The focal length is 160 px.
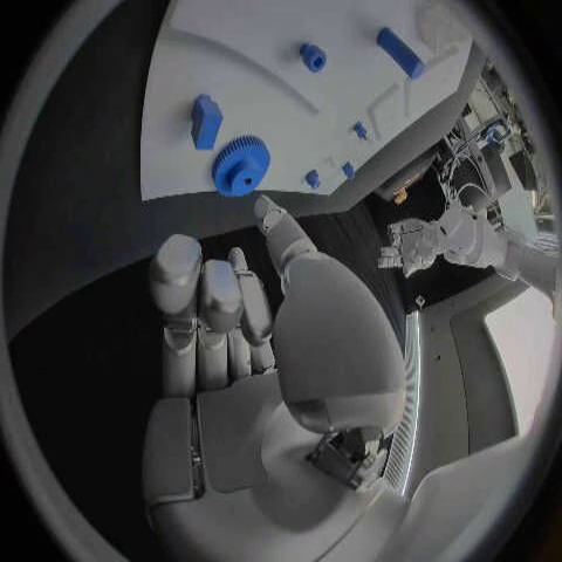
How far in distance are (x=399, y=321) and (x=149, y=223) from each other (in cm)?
272.7

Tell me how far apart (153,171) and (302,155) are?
0.563 ft

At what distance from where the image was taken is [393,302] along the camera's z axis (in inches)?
75.35

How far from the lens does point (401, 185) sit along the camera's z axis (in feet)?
3.697

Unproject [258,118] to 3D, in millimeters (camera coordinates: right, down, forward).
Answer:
(-15, -111, 107)

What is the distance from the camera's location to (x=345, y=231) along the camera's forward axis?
1430mm

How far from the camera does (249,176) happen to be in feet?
0.454

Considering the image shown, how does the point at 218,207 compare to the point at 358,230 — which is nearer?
the point at 218,207

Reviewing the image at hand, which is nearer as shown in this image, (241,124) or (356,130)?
(241,124)

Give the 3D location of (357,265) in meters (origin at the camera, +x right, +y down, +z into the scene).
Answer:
(0.773, -0.121, 1.386)

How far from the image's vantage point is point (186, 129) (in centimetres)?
8.3

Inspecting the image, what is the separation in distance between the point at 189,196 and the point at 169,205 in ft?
0.077

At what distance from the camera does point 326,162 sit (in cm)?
22.2

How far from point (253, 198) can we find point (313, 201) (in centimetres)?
20.9

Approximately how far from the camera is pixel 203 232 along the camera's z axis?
0.227 m

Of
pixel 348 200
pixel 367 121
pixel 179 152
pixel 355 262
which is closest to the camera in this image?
pixel 179 152

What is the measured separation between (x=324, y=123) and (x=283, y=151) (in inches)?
2.20

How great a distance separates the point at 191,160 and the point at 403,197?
239.1cm

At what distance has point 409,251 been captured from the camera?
1.086ft

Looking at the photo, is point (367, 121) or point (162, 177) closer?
point (162, 177)

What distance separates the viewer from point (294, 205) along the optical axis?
33.9cm

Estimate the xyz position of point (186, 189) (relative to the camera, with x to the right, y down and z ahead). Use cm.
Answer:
(-8.9, -7.3, 13.2)

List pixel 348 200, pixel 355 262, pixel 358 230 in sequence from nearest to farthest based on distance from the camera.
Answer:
1. pixel 348 200
2. pixel 355 262
3. pixel 358 230
